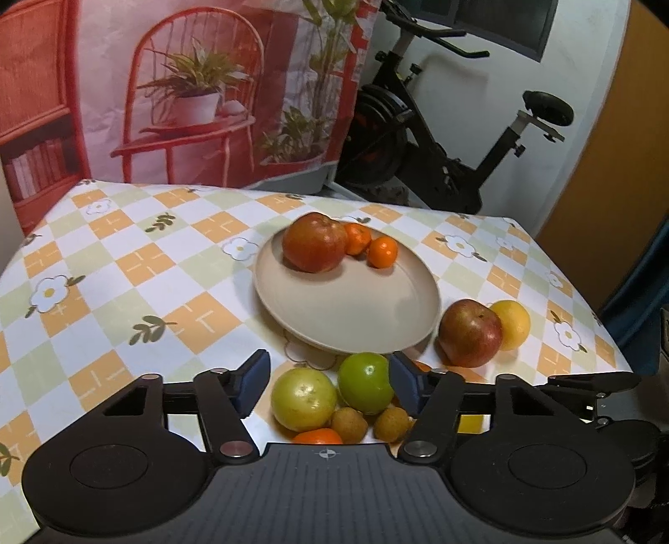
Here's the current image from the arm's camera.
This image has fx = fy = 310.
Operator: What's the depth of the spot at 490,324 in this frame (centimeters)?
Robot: 26.4 cm
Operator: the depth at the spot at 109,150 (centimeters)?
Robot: 56.6 cm
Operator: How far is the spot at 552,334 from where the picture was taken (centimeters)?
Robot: 35.2 cm
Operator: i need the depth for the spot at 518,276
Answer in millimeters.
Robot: 441 mm
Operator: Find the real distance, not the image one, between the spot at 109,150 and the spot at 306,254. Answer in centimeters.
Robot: 63.1 cm
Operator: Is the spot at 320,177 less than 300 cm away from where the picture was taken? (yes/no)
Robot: yes
